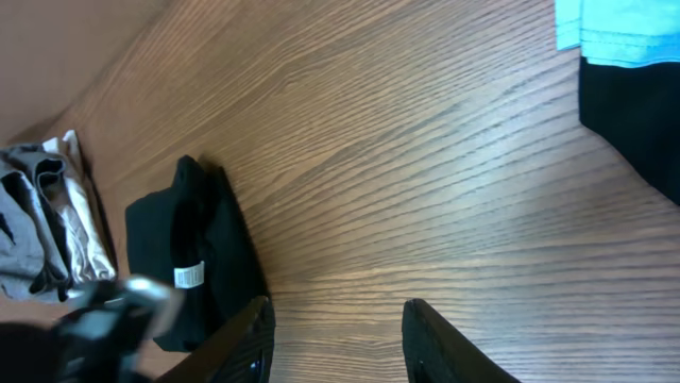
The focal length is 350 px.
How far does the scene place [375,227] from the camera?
12.87 inches

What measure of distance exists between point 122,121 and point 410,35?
18.53 inches

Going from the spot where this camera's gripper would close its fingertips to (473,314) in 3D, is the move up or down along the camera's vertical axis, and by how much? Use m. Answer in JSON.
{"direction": "down", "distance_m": 0.070}

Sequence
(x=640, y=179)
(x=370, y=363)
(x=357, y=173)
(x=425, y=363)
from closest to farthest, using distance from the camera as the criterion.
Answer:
(x=425, y=363) → (x=640, y=179) → (x=357, y=173) → (x=370, y=363)

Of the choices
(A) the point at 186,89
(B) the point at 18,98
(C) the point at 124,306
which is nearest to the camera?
(C) the point at 124,306

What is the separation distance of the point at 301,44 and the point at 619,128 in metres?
0.27

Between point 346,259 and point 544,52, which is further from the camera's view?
point 346,259

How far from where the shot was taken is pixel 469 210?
0.28 meters

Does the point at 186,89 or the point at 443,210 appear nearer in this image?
the point at 443,210

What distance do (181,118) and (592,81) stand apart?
17.36 inches

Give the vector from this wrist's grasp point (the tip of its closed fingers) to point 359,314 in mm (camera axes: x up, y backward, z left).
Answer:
(-92, -257, -24)

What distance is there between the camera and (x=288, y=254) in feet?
1.28

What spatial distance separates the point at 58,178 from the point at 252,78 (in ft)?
1.42

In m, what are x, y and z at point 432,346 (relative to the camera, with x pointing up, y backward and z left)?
(-0.031, -0.068, -0.019)

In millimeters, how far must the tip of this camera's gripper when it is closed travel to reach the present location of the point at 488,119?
221

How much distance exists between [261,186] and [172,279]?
165 millimetres

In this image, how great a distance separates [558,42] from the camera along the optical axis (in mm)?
229

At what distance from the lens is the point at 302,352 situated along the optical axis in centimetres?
40.4

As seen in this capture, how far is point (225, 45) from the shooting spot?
0.39 meters

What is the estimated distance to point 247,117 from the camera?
0.39 metres

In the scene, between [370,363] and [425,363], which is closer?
[425,363]

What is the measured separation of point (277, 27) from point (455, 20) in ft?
0.59

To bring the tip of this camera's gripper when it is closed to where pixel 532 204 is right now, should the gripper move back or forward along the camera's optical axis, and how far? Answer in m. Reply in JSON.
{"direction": "forward", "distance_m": 0.159}

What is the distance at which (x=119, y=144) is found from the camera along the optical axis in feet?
1.80

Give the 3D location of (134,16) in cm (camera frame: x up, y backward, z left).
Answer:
(22.7, -44.7, 26.5)

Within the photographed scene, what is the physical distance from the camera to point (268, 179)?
390mm

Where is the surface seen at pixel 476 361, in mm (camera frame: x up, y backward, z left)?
(-30, -59, -24)
